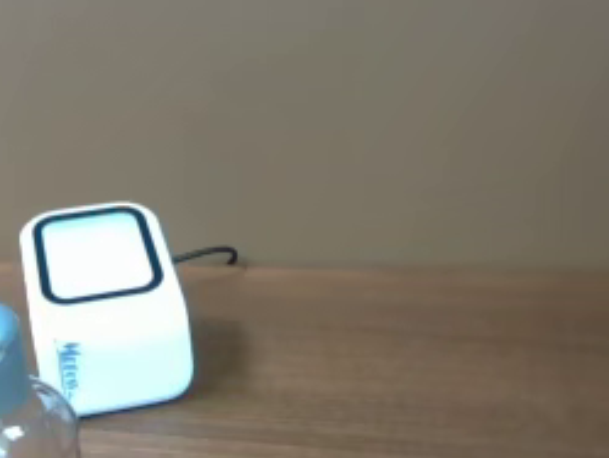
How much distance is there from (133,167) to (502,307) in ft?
0.967

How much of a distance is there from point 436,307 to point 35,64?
34.8 centimetres

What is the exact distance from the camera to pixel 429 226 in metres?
0.622

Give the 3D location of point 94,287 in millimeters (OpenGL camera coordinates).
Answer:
(-124, -35, -456)

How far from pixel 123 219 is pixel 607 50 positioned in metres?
0.340

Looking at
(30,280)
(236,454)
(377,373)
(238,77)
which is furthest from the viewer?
(238,77)

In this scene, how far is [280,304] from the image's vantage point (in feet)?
1.889

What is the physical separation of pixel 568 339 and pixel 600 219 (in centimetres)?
12.2

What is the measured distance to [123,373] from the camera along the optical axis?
0.441 metres

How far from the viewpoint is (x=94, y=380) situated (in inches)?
17.18

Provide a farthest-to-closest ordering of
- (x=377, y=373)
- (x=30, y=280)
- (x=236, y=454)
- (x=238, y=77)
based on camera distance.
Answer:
1. (x=238, y=77)
2. (x=377, y=373)
3. (x=30, y=280)
4. (x=236, y=454)

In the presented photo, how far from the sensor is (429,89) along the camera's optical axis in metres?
0.583

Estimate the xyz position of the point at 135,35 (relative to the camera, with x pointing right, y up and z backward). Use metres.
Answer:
(-0.125, 0.141, -0.582)

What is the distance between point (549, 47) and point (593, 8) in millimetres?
34

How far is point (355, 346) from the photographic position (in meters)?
0.519

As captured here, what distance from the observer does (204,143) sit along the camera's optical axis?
609 millimetres

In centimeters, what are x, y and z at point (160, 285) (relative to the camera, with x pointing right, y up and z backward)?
(-8.6, -3.4, -46.4)

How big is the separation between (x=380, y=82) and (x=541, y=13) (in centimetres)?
11.2

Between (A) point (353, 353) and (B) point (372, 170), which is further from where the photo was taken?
(B) point (372, 170)

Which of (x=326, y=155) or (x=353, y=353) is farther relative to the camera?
(x=326, y=155)

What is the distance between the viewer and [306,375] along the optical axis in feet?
1.596

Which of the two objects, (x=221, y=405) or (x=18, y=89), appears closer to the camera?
(x=221, y=405)

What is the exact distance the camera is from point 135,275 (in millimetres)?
468
